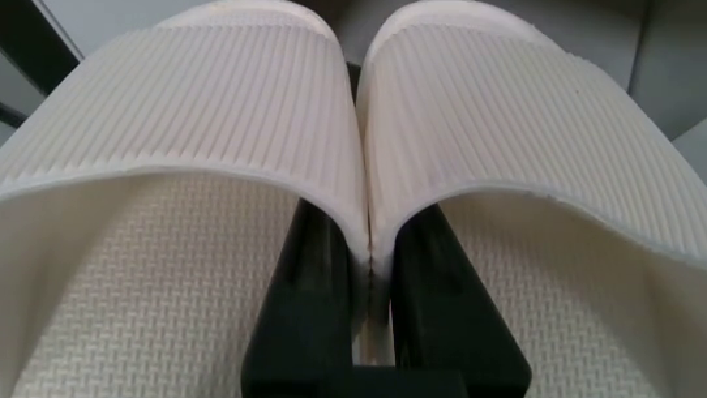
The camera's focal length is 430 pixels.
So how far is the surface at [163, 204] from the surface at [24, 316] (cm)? 6.4
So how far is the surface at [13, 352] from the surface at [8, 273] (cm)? 2.9
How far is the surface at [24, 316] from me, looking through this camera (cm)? 14.7
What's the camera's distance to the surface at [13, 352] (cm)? 14.4
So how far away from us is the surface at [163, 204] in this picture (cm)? 14.9
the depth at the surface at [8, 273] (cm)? 13.9
